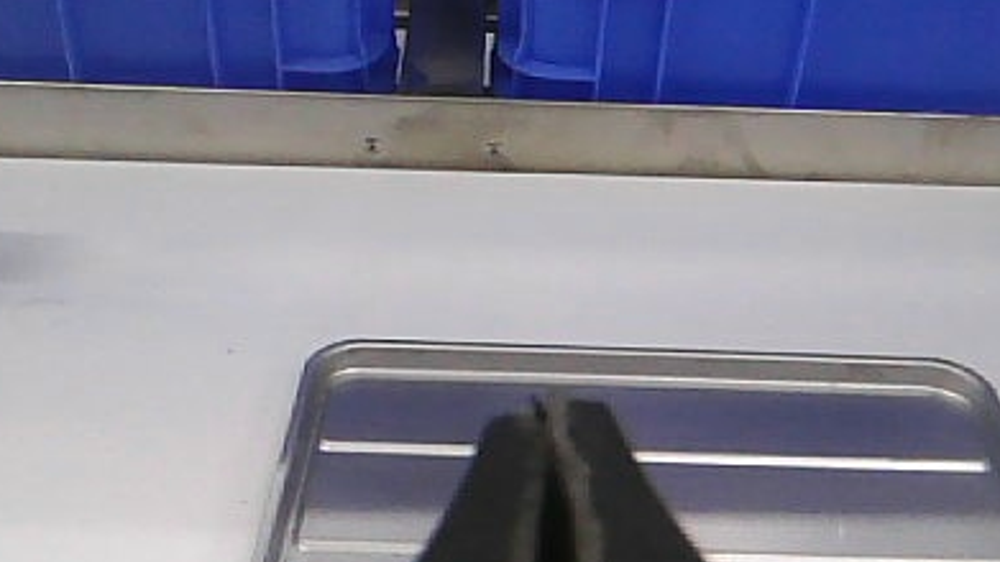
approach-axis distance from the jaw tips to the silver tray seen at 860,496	23.6 centimeters
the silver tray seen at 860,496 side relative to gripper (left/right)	right
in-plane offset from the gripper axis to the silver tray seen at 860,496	10.0 centimeters right, 16.6 centimeters down
